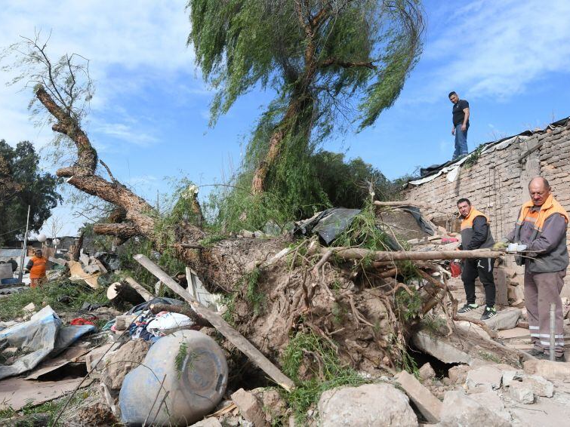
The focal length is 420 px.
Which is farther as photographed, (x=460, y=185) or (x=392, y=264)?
(x=460, y=185)

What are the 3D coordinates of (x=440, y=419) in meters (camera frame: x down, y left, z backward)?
(1.41, -1.06, -2.86)

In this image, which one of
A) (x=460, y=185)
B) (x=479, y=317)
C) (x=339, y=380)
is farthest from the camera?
(x=460, y=185)

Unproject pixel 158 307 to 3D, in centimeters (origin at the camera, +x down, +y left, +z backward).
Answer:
(94, 127, -426)

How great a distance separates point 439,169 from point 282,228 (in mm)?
7390

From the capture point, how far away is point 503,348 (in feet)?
14.7

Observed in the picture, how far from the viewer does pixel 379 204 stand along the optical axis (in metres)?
5.02

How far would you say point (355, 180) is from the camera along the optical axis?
45.0ft

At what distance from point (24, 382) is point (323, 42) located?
9841 mm

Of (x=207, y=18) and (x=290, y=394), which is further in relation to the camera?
(x=207, y=18)

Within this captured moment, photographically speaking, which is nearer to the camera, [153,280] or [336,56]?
[153,280]

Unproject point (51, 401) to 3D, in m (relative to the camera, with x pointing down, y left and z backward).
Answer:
(1.92, 2.37, -4.35)

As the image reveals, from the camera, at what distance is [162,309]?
435 cm

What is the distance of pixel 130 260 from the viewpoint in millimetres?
9605

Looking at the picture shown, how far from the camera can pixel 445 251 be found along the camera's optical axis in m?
4.28

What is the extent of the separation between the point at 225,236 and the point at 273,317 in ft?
6.20

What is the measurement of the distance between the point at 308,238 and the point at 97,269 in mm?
7257

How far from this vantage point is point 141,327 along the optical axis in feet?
17.7

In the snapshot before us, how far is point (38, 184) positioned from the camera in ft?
98.0

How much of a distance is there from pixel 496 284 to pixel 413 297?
4.55 m

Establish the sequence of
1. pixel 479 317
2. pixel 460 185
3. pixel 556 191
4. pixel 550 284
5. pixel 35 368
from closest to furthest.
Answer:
pixel 550 284, pixel 35 368, pixel 479 317, pixel 556 191, pixel 460 185

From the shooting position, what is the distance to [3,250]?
69.4 feet

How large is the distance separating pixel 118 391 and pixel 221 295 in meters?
1.88
